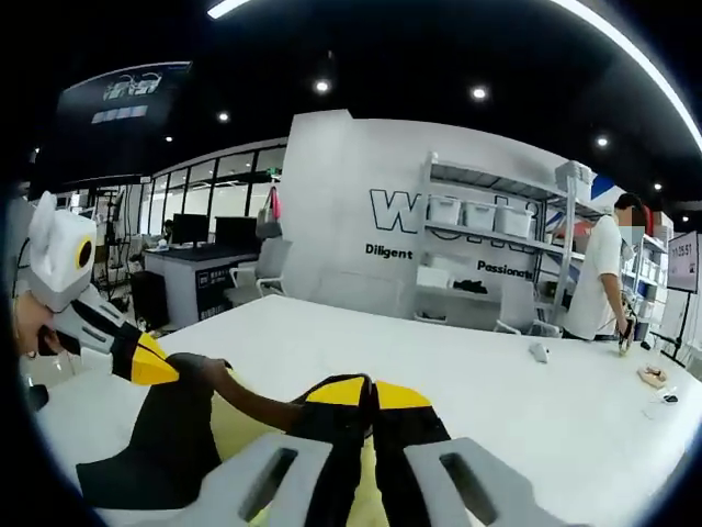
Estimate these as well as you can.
Tell me the distance from the viewpoint to the point at 313,350. (Unit: m) A rough figure will do.
=> 0.6
How distant is the point at 293,332 from the point at 539,289? (Unit: m) A rough figure will do.
=> 2.7
depth from camera for the point at 173,311
(Unit: m) A rough figure will do.
=> 1.7
Work out how far the point at 555,199 is from the camera's viewpoint. (Unit: m) A rough figure will do.
=> 1.8
How far apart, point to point, are the point at 555,199 and the point at 173,311? (Unit: m) A rough figure will do.
=> 4.2
